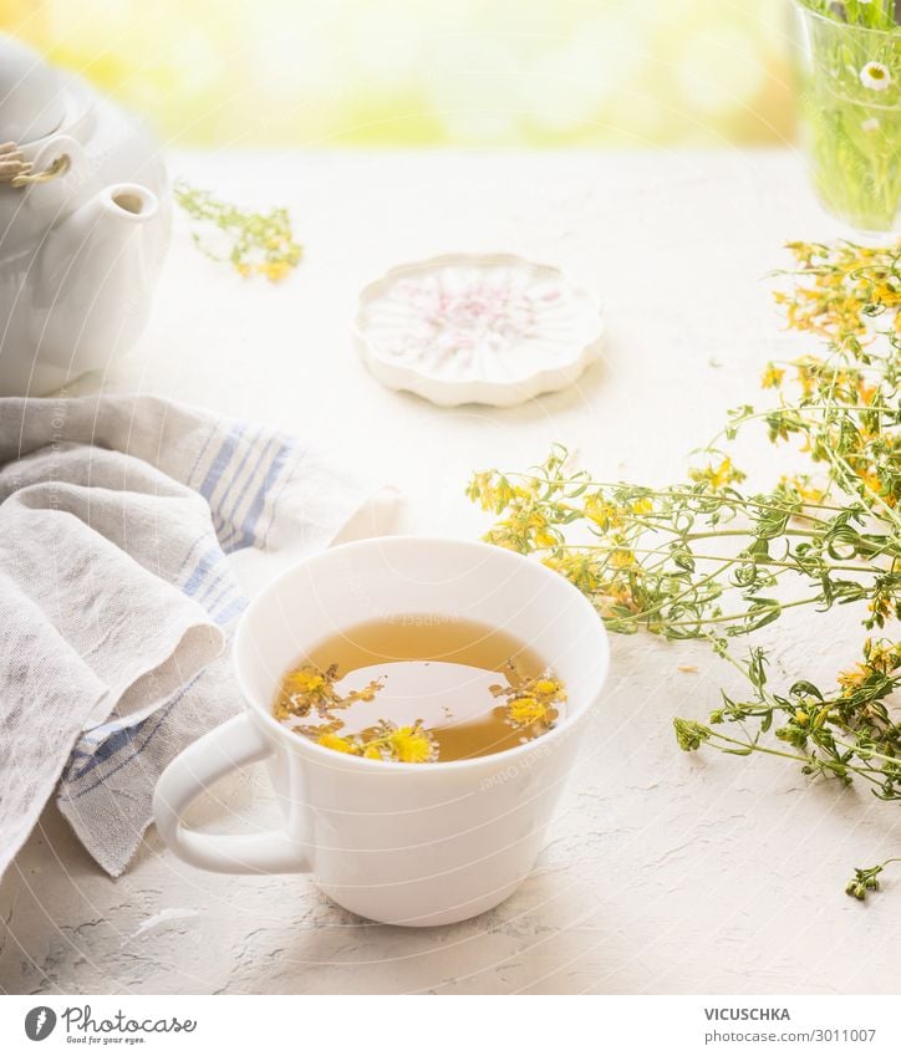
Input: Work out which of the dried flower sprig at pixel (x=240, y=234) and the teapot spout is closer to the camera.
Output: the teapot spout
Input: length the white scalloped saucer please
A rough figure will do.
Output: 4 inches
Input: Depth check: which is nearer the camera, the white teacup or the white scalloped saucer?
Output: the white teacup
Input: Is the breadth of the cup handle smaller than 3.5 inches? True or false?
Output: true
Input: How about the teapot spout, does it exceed 0.7 inches across? True or false?
Output: true
